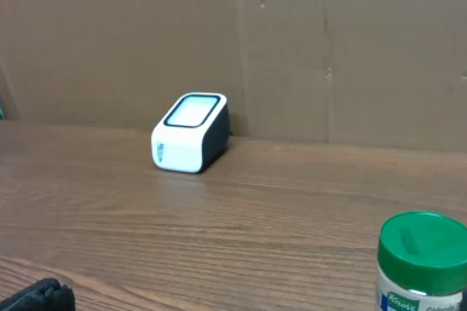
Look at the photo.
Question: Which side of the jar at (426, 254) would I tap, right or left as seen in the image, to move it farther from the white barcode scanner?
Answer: left

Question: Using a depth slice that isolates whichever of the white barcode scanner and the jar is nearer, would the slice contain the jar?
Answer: yes

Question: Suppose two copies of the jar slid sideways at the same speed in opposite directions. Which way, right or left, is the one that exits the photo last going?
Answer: left

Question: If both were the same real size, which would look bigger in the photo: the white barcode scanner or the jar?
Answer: the jar

